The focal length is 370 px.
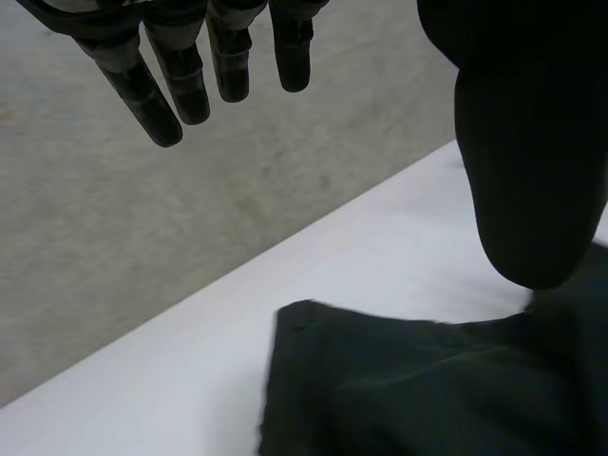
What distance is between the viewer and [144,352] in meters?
0.58

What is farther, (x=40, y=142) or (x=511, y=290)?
(x=40, y=142)

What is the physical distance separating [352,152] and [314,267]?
34.6cm

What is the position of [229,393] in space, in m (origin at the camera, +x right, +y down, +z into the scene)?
(-0.086, 0.186, 0.423)

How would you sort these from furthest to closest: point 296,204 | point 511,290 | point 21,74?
point 296,204, point 21,74, point 511,290

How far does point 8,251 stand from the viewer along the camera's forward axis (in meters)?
0.58

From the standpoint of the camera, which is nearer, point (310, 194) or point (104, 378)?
point (104, 378)

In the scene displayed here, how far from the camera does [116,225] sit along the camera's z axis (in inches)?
25.59

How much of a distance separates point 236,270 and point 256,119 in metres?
0.30

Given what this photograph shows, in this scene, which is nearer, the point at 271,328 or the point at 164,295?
the point at 271,328

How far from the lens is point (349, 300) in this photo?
0.49 metres

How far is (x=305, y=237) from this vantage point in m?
0.75

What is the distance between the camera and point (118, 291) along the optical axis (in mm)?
669

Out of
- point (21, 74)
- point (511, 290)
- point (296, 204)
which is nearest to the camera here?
point (511, 290)

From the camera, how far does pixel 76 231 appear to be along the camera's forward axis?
0.62 m

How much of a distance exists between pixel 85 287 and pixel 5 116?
0.959 feet

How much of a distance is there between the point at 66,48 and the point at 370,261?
568 millimetres

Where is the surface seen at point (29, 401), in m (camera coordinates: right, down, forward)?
(-0.439, 0.272, 0.590)

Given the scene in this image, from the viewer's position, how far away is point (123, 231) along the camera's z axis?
658 millimetres

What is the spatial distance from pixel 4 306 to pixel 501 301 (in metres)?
0.72

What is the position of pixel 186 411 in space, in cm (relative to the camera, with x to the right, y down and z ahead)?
(-13.5, 20.6, 42.2)

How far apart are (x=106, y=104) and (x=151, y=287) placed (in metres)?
0.33

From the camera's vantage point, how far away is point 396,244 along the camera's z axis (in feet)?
1.88
